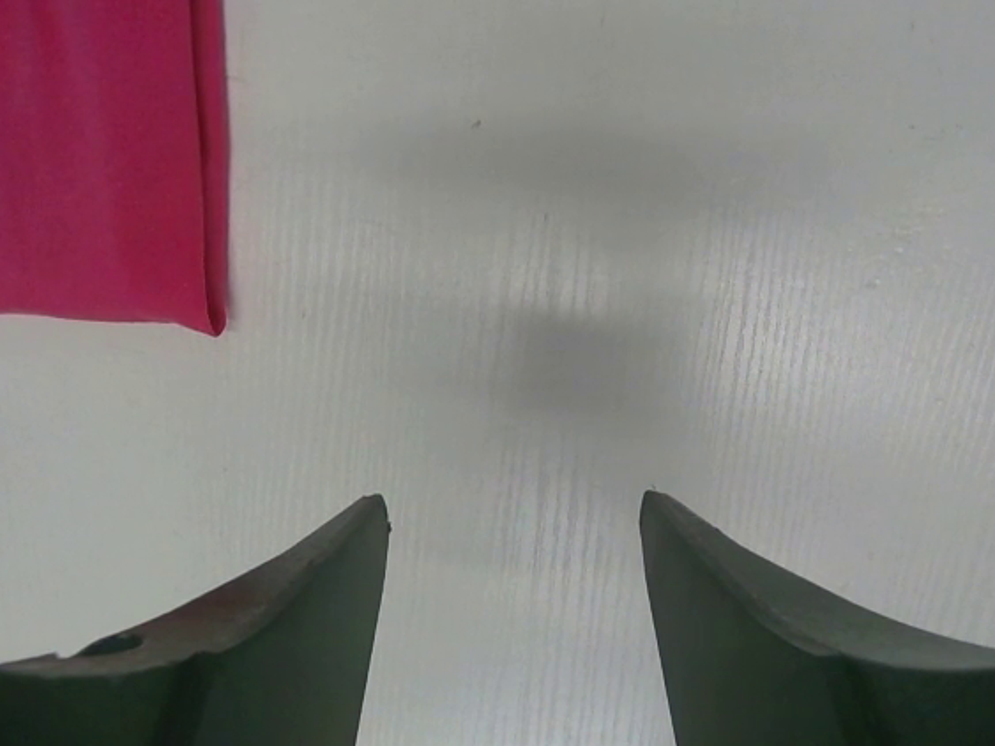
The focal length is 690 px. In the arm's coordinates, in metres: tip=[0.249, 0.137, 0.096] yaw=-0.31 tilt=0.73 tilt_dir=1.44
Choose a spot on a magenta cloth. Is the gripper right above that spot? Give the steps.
Magenta cloth: at (89, 124)
Going straight down, the gripper lands at: (556, 426)
Offset right in the picture ≈ -0.155 m
Offset up in the picture ≈ 0.100 m
Picture right, in the arm's axes = (cos(yaw), sin(yaw)) = (cos(-0.31), sin(-0.31)) = (0.952, -0.305)
Picture up, in the arm's axes = (-sin(yaw), cos(yaw)) = (0.305, 0.952)
Move = offset right * picture right + offset up * picture up = -0.155 * (0.952, -0.305) + 0.100 * (0.305, 0.952) = (-0.117, 0.142) m
Goal = tip + move = (0.249, 0.137) + (-0.117, 0.142) = (0.132, 0.279) m
Distance to move = sqrt((-0.117)^2 + 0.142^2) = 0.184 m
Lined up (within 0.02 m)? 0.184 >= 0.02, so no
